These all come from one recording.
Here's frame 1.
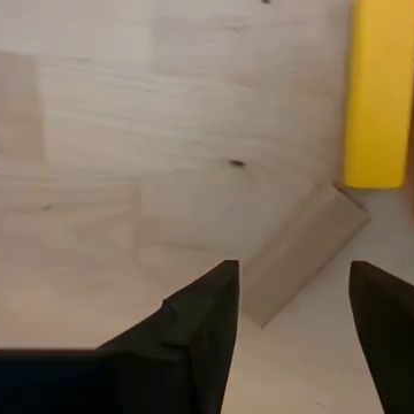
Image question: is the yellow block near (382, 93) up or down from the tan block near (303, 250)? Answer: up
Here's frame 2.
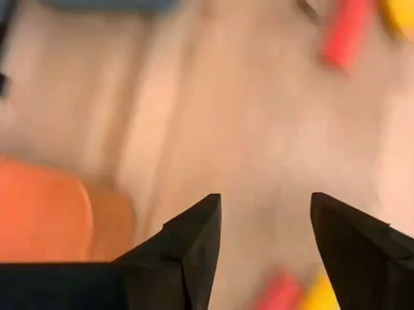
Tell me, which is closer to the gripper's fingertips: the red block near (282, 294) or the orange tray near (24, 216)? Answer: red block
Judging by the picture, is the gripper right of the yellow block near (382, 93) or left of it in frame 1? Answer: left
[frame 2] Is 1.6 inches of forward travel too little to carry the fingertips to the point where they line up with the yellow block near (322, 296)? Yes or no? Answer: yes
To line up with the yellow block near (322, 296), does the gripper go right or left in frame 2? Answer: right
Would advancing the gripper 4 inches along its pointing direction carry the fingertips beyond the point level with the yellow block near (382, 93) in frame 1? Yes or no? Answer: yes
